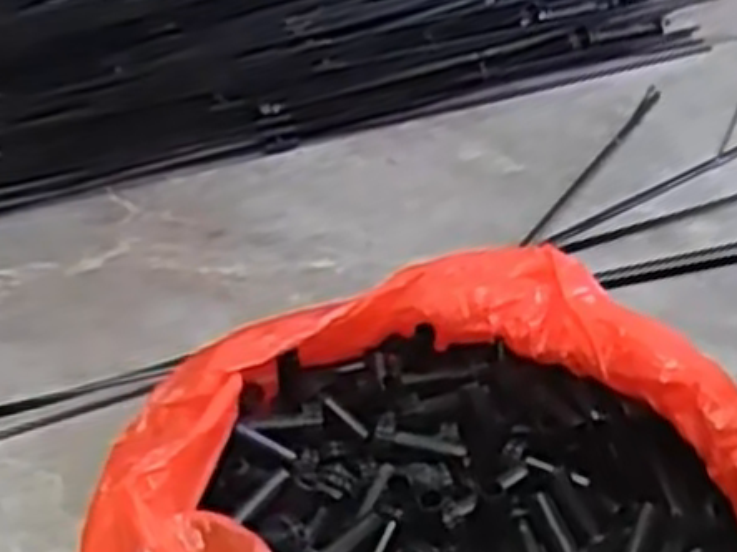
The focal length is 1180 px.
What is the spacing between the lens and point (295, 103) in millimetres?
744

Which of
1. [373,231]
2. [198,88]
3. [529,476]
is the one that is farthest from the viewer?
[198,88]

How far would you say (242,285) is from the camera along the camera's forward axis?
62.7 centimetres

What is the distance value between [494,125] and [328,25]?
0.125m

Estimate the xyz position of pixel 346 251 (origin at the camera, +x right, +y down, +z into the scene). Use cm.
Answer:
(-1.1, -1.2, 64.2)

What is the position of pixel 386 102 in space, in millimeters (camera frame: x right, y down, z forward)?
(13, -110, 765)

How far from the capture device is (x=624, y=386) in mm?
462

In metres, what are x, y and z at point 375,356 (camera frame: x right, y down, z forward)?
(0.003, 0.037, 0.533)

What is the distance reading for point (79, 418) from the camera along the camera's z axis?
54.3 cm

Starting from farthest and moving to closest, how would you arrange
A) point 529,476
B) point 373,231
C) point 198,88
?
point 198,88, point 373,231, point 529,476

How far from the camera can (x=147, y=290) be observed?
0.621m

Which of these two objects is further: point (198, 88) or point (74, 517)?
point (198, 88)

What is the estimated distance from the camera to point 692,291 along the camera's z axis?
0.594 metres

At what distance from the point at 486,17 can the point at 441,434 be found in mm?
394

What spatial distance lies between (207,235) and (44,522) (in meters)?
0.221

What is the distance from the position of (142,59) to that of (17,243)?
150 mm

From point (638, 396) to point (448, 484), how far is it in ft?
0.272

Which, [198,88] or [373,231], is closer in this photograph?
[373,231]

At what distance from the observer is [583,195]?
0.674m

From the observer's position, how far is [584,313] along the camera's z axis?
0.495m

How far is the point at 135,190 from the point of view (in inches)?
27.90

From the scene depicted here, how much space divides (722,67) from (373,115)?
0.247m
